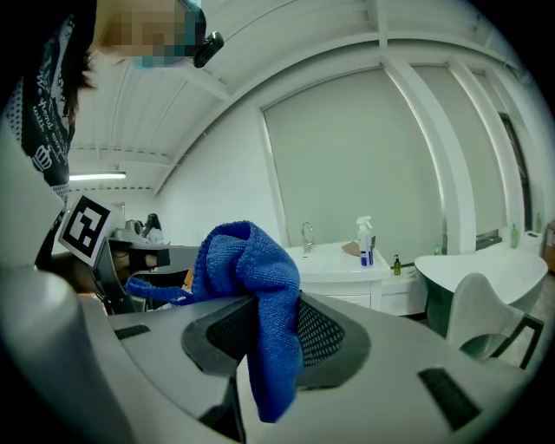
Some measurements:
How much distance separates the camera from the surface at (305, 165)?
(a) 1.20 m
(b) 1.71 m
a
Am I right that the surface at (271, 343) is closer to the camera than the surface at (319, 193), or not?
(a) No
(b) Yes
b
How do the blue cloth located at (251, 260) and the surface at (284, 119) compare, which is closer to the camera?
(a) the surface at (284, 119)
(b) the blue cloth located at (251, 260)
b
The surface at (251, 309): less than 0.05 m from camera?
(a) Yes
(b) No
b
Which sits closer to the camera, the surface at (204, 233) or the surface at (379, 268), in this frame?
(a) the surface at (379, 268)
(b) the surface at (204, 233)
a
